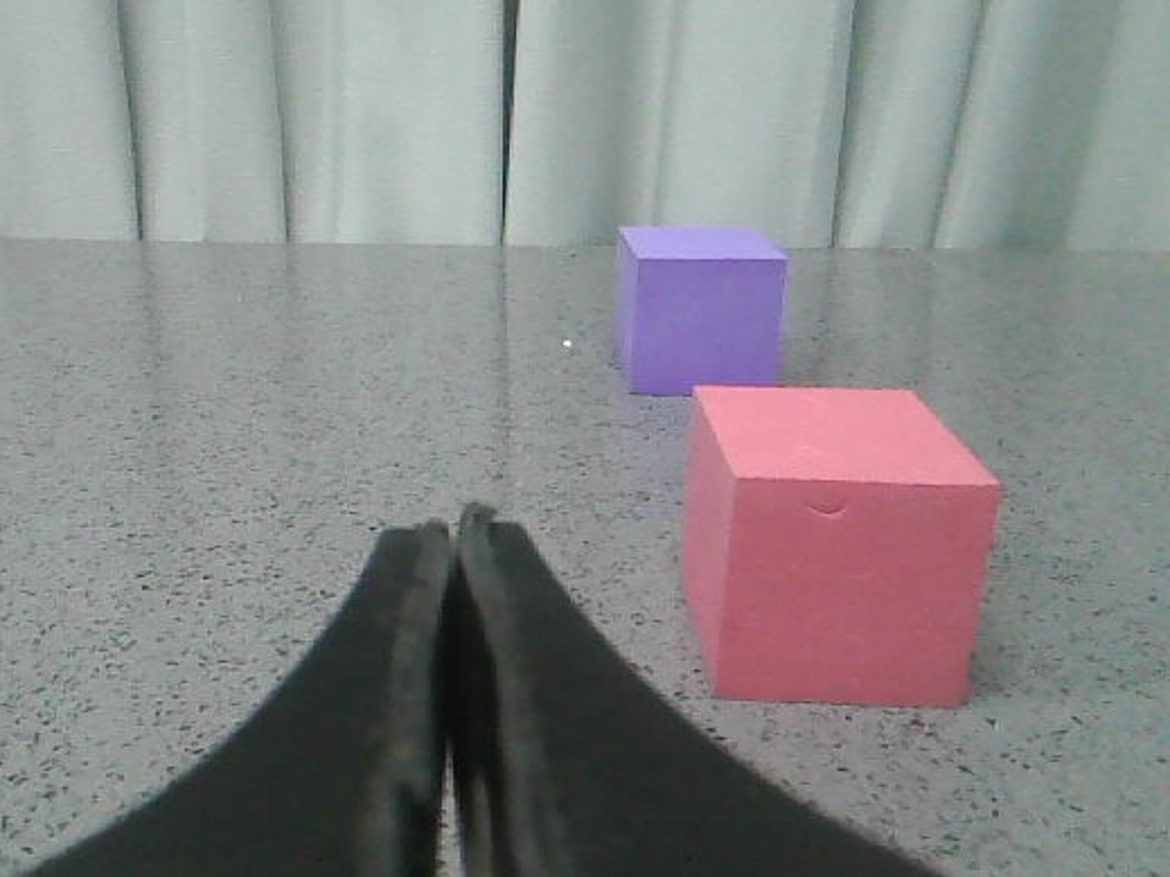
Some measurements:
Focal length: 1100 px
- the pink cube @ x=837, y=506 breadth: 78 millimetres
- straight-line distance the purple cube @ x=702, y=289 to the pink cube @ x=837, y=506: 209 millimetres
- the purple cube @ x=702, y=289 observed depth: 453 millimetres
